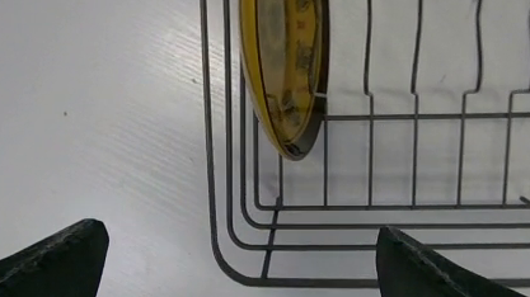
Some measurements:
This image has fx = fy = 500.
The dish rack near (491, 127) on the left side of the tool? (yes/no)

no

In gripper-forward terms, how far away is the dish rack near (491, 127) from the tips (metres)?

0.169 metres

